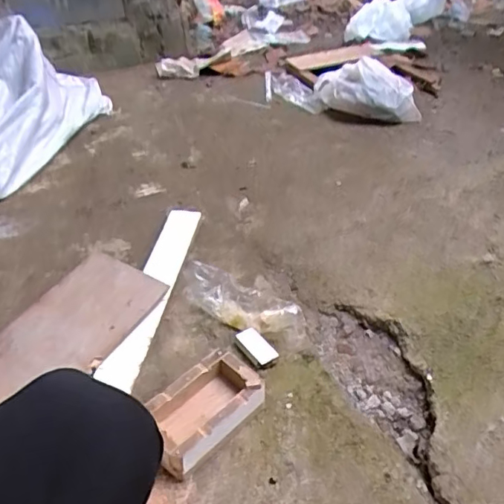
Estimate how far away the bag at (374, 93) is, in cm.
167.1
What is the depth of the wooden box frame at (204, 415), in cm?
75.5
